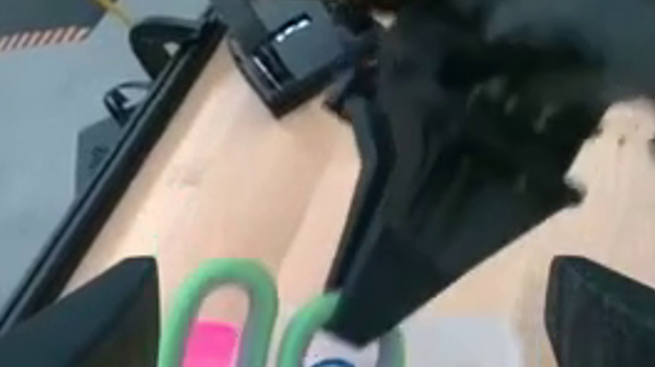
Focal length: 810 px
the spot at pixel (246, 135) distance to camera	0.568m.
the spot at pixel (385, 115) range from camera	0.264m.
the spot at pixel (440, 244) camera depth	0.234m.
